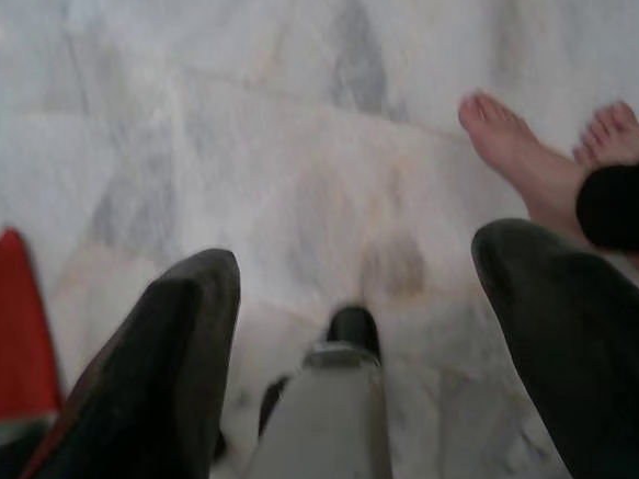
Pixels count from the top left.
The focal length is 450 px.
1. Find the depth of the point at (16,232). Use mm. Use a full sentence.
The range from the camera to the point at (16,232) is 718 mm.
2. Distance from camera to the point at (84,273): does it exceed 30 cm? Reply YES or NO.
YES
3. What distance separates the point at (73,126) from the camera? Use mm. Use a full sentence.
The range from the camera to the point at (73,126) is 731 mm.
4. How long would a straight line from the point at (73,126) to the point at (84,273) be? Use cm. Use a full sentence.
The vector from the point at (73,126) to the point at (84,273) has a length of 24.7 cm.
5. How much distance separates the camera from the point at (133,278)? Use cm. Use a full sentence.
Along the camera's viewing axis, the point at (133,278) is 69.9 cm out.
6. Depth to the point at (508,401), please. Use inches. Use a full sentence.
Looking through the camera, the point at (508,401) is about 24.4 in away.
